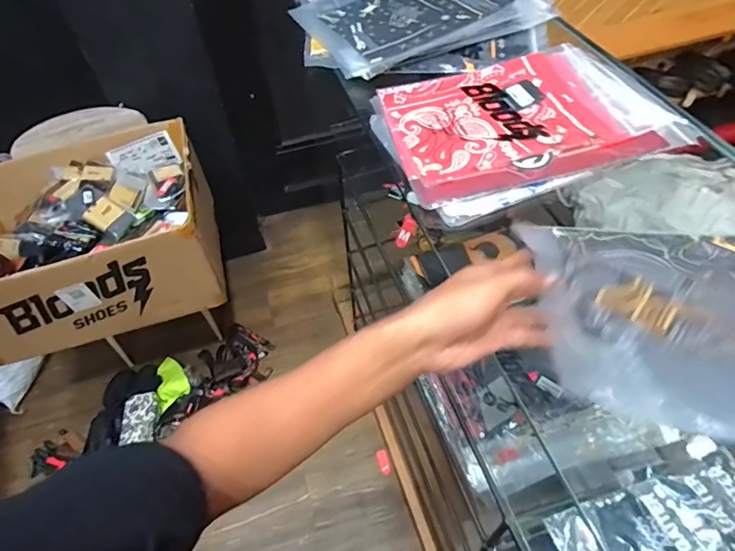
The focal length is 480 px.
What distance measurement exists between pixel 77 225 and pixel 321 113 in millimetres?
1021

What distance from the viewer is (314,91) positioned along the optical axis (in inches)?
71.62

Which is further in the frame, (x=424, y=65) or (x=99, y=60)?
(x=99, y=60)

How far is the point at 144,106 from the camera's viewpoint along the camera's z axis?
4.329 feet

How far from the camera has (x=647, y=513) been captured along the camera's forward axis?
0.623 metres

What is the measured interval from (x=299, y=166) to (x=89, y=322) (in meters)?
1.045

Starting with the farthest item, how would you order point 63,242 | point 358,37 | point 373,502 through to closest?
point 373,502 → point 63,242 → point 358,37

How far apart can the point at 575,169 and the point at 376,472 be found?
3.869ft

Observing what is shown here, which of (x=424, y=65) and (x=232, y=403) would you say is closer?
(x=232, y=403)

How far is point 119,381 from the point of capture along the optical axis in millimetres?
1690

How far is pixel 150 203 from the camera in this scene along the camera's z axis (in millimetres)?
1397

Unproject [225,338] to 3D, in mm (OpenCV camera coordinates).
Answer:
(-572, 252, 1894)

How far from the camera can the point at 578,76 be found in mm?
706

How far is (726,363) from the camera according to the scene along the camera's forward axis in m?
0.398

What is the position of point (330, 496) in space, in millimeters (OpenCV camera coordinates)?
(-118, 677, 1474)

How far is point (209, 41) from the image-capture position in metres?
1.400

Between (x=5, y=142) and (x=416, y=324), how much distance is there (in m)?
1.468

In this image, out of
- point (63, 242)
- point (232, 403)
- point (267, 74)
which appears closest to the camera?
point (232, 403)

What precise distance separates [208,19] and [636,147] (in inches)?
47.57

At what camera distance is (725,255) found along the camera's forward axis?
0.532m

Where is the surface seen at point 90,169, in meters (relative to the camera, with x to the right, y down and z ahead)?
(-0.847, -0.324, 1.402)

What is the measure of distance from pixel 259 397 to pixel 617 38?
84.61 inches
